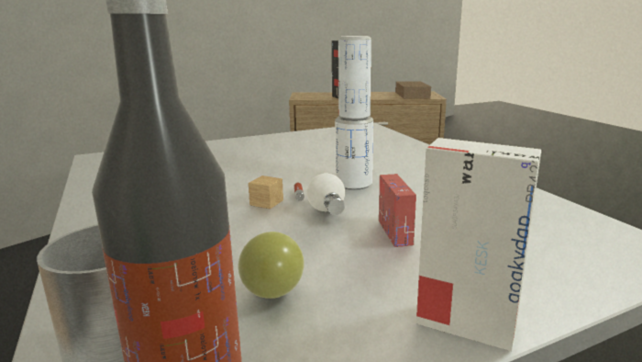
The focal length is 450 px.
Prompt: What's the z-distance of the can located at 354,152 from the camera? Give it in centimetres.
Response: 75.5

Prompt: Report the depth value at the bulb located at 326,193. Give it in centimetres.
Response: 65.8

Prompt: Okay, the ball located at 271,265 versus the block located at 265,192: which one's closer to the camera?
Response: ball

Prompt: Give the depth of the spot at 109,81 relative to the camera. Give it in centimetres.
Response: 260.3

